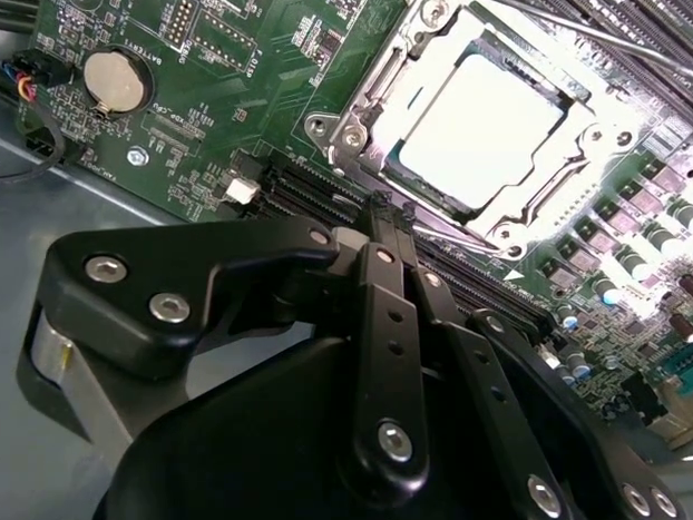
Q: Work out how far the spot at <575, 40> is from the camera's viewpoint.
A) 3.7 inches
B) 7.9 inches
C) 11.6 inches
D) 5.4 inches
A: D
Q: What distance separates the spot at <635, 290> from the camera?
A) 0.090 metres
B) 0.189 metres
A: B
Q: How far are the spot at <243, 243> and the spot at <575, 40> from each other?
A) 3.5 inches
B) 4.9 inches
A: B
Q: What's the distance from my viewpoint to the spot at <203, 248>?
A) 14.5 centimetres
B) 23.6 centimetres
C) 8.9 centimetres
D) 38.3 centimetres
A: C
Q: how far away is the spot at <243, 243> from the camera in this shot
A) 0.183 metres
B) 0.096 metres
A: B
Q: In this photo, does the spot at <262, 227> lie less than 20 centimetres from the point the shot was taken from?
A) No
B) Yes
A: B
